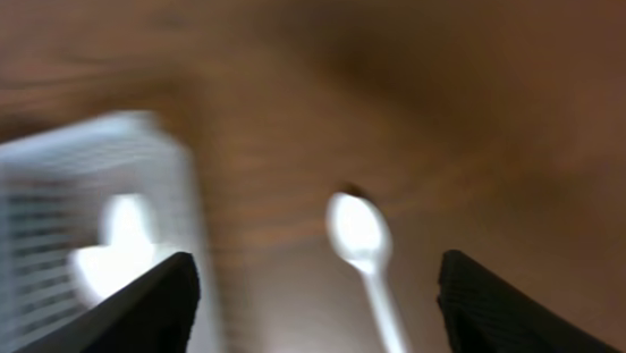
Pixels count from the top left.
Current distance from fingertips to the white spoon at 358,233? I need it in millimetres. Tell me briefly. About 231 mm.
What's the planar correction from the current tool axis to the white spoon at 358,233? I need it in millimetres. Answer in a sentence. It's 39 mm right and 129 mm down in the gripper's frame.
